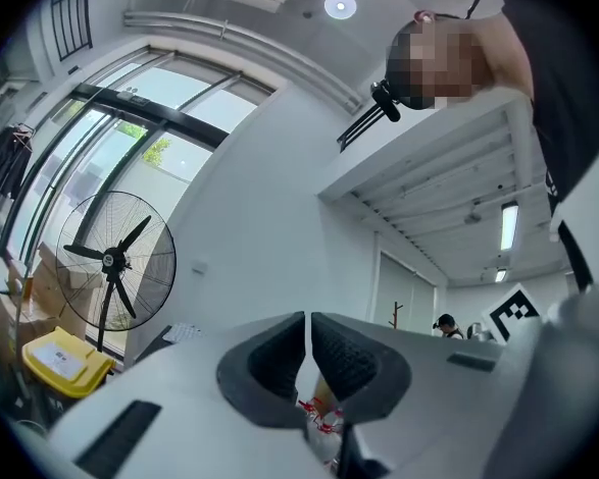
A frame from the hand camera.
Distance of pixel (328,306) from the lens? The depth is 1584 mm.
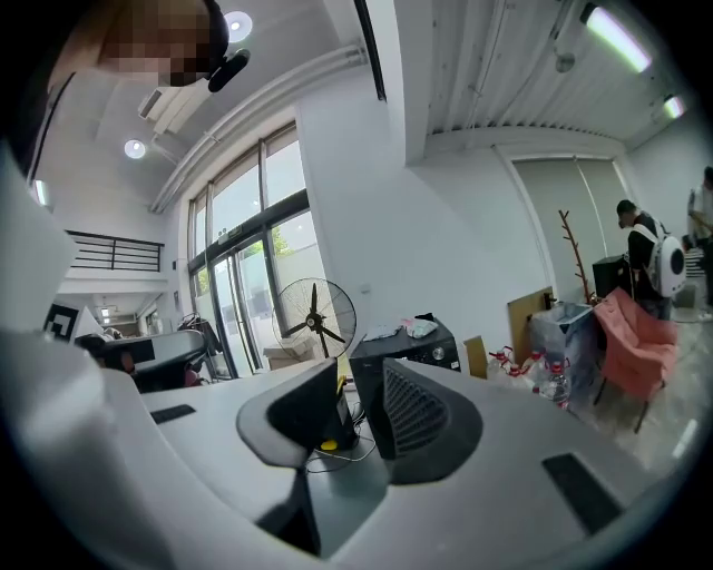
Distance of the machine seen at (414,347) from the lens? The depth is 838 mm.
